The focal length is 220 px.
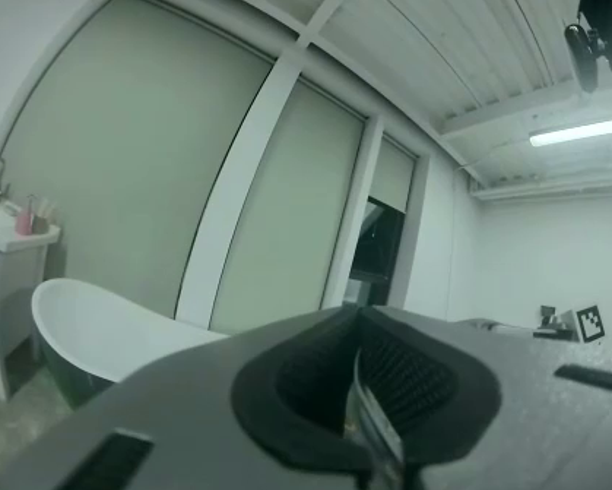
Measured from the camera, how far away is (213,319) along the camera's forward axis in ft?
4.44

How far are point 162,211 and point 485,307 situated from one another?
12.072 ft

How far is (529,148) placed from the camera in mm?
1484

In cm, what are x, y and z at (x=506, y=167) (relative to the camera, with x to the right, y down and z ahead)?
(261.8, -94.5, 201.4)

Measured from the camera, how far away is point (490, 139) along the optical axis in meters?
1.69

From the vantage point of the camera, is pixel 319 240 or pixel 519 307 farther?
pixel 519 307

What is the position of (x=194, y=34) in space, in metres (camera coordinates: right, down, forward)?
(-0.949, -1.491, 1.174)

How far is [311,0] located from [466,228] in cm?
303.1

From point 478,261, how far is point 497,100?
227.0cm

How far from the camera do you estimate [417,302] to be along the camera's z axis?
200.0 cm

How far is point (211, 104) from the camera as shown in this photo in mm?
1337

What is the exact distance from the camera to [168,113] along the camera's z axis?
1.23 meters

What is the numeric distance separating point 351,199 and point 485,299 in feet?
8.36

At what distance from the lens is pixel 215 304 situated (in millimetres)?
1356

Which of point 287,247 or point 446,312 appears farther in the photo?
point 446,312

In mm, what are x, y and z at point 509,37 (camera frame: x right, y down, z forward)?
(1293, -1362, 641)

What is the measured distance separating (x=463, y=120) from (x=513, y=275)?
2.20m

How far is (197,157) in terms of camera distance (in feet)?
4.44

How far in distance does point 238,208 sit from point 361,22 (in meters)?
1.62

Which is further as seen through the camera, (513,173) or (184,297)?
(513,173)

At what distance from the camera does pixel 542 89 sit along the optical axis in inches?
32.70
